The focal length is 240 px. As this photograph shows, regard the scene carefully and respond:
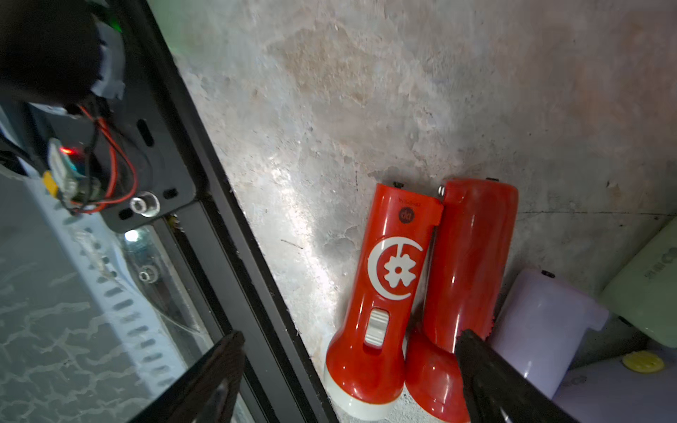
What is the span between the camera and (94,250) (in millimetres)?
168

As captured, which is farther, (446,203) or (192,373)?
(446,203)

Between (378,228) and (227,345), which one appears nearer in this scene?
(227,345)

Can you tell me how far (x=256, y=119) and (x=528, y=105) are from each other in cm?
15.9

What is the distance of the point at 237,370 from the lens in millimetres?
95

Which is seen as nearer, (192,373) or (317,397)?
(192,373)

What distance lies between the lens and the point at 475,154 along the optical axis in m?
0.14

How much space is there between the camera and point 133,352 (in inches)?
7.17

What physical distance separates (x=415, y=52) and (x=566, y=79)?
85 mm

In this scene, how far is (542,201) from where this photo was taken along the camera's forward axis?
5.69 inches

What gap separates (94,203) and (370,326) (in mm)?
178

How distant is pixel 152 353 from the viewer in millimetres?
181

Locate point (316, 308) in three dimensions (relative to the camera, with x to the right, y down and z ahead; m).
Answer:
(-0.020, 0.066, 0.168)

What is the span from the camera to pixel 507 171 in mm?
143

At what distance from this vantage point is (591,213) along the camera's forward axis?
144mm

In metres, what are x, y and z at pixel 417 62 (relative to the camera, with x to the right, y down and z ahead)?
(0.041, -0.077, 0.135)

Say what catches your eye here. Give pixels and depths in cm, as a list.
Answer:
- plain red flashlight [468, 263]: 12.2 cm
- crescent-marked red flashlight [384, 292]: 12.8 cm

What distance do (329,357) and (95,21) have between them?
0.665ft
